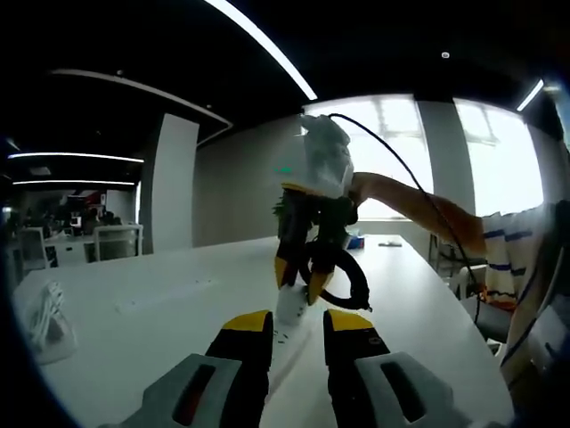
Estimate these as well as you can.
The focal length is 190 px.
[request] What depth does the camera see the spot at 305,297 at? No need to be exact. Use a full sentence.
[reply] Looking through the camera, the spot at 305,297 is about 22 cm away.
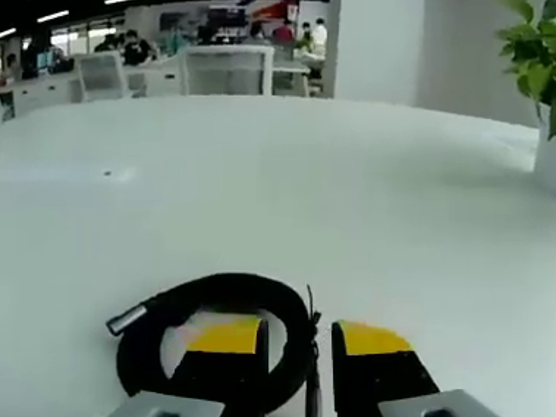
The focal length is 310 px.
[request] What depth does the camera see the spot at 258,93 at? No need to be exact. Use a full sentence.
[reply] Looking through the camera, the spot at 258,93 is about 143 cm away.
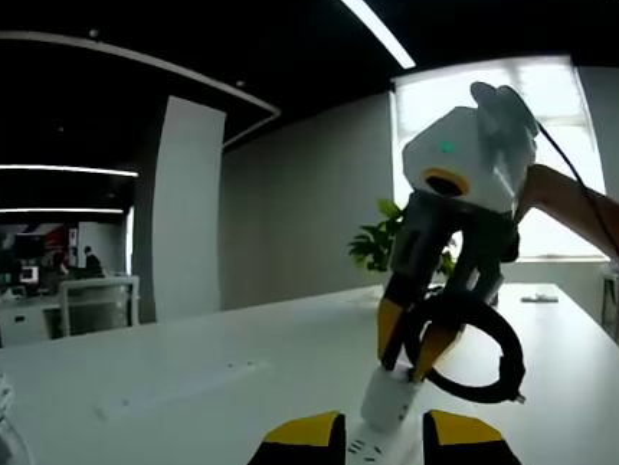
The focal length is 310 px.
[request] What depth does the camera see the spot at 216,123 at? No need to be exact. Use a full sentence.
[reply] Looking through the camera, the spot at 216,123 is about 297 cm away.
